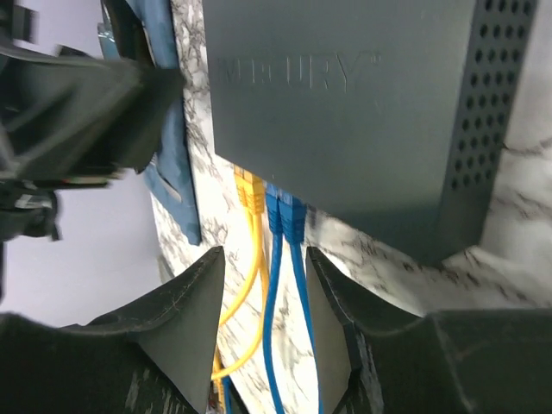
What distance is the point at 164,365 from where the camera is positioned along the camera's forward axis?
0.071 m

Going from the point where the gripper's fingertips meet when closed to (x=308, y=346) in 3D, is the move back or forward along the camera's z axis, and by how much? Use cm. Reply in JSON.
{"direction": "forward", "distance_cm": 6.9}

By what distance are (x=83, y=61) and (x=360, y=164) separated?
0.487 ft

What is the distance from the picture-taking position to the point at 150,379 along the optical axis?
2.53 inches

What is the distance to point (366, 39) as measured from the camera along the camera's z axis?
9.3 cm

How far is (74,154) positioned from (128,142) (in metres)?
0.033

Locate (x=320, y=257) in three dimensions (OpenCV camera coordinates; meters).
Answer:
(0.016, 0.018, 0.127)

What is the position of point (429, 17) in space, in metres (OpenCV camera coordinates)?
(0.034, -0.043, 0.076)

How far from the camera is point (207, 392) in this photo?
112mm

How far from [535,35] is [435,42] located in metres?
0.027

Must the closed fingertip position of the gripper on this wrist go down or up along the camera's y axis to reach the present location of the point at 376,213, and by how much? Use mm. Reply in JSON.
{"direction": "up", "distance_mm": 18}

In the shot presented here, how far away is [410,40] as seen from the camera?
81 millimetres

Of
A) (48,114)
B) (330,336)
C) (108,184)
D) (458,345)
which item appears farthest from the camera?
(108,184)

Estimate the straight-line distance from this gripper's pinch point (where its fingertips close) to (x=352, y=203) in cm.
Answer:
5.2

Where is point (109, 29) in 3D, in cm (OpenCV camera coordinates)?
(-18.5, -19.7, 36.8)

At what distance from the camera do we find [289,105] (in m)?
0.132

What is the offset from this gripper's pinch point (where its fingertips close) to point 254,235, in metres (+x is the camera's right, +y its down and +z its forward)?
(-0.009, -0.002, 0.072)

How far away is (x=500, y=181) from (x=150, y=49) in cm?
38.7

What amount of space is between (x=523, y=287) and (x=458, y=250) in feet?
0.069

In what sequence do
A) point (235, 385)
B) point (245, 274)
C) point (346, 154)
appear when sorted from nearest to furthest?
point (346, 154) < point (245, 274) < point (235, 385)

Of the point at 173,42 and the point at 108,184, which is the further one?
the point at 173,42

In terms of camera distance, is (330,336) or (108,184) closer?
(330,336)

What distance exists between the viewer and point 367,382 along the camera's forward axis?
0.057m

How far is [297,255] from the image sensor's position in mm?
177

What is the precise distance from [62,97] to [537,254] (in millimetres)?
212

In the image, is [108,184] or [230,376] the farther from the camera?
[230,376]

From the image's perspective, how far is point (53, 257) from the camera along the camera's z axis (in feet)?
2.060
